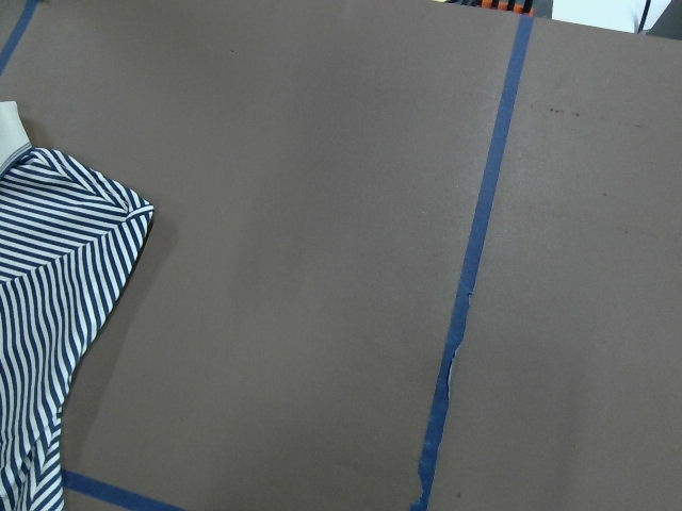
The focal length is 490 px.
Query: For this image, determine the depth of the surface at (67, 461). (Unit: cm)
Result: The surface at (67, 461) sits about 31.1 cm away.
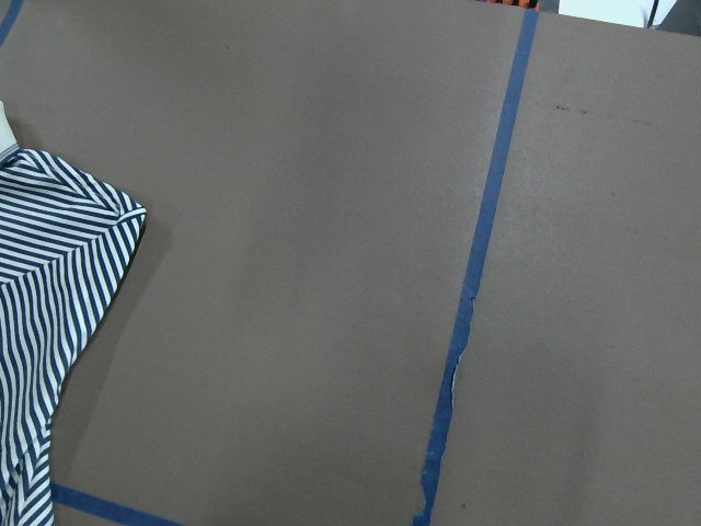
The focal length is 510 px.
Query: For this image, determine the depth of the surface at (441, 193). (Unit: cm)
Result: The surface at (441, 193) sits about 34.0 cm away.
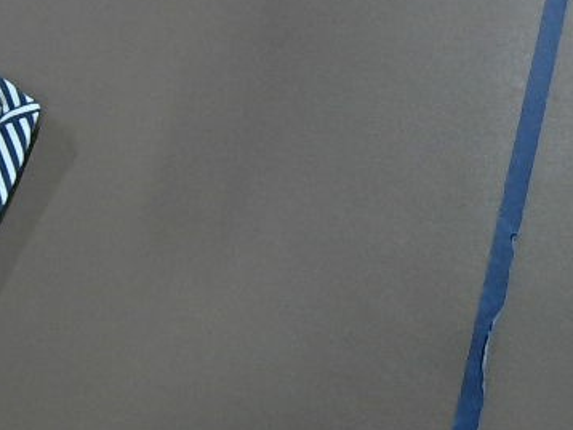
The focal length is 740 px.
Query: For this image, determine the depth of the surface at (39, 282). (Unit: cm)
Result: The surface at (39, 282) sits about 34.0 cm away.
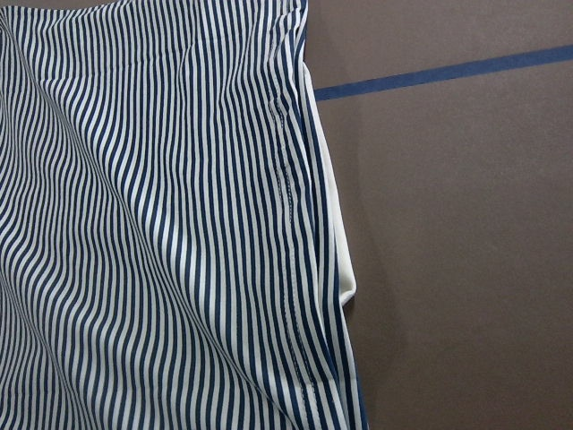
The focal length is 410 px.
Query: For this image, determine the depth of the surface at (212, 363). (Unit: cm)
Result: The surface at (212, 363) sits about 24.7 cm away.
